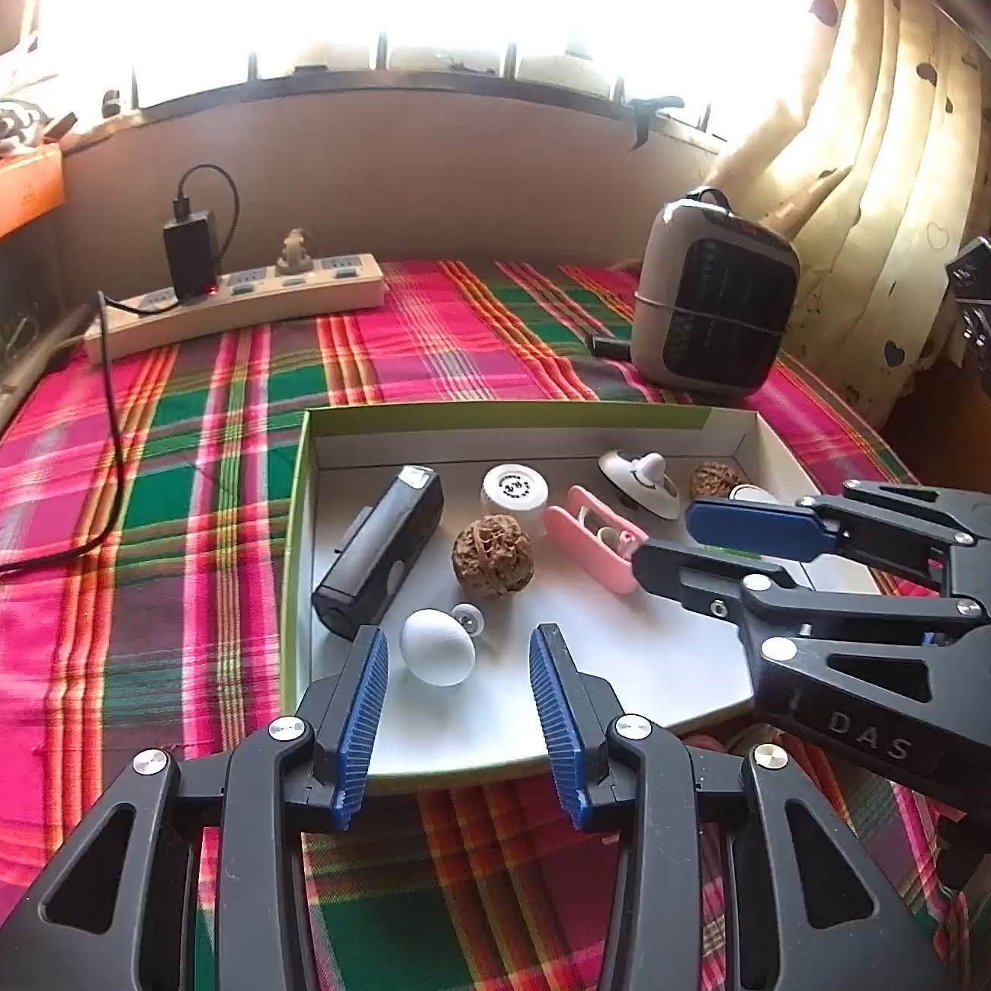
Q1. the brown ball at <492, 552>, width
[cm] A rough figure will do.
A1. The brown ball at <492, 552>: about 3 cm.

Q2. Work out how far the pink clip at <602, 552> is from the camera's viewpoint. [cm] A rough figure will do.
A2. Roughly 17 cm from the viewpoint.

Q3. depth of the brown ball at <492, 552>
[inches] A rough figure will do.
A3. Around 6 in.

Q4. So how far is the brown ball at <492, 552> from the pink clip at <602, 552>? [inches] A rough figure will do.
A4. It comes to 2 in.

